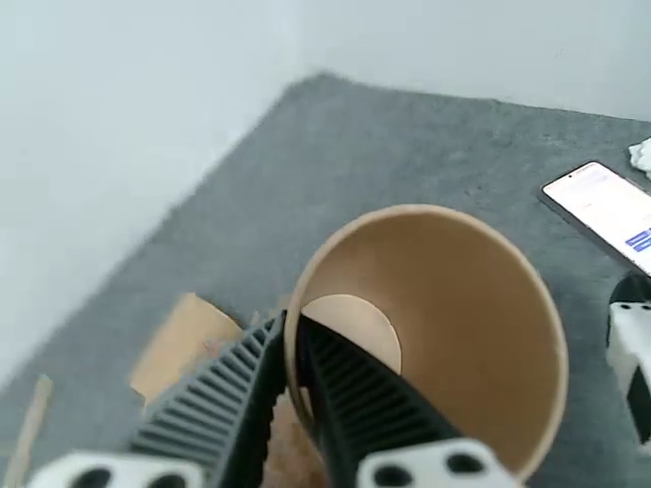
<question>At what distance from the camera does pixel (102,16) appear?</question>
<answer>466 mm</answer>
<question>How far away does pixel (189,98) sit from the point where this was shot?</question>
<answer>591 mm</answer>
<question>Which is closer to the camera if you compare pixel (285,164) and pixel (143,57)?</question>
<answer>Pixel (143,57)</answer>
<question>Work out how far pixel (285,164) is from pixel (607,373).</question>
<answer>452 mm</answer>
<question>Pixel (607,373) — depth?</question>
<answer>365 mm</answer>
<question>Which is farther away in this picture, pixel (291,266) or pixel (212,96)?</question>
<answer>Pixel (212,96)</answer>
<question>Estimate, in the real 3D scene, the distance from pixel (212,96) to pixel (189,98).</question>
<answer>38 mm</answer>
